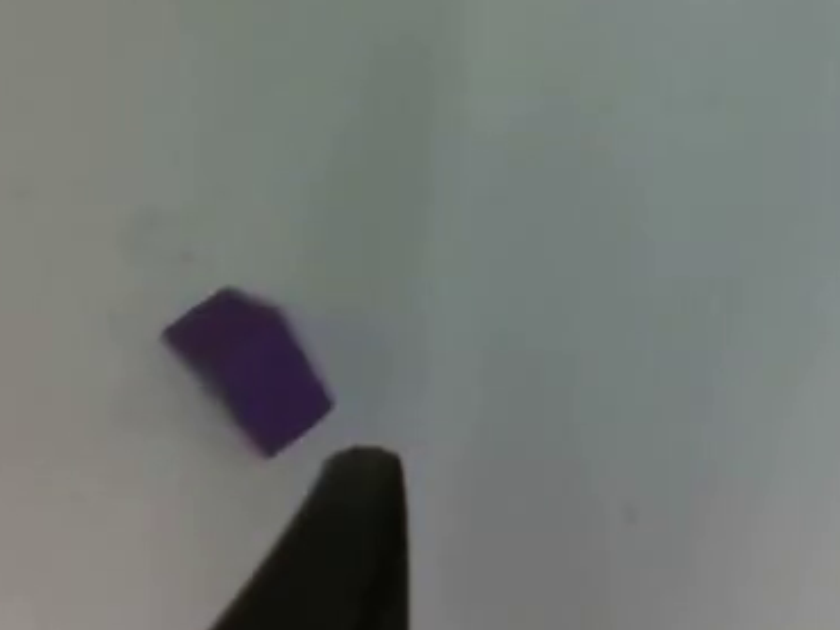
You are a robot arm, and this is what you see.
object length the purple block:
2 in
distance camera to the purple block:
17 in
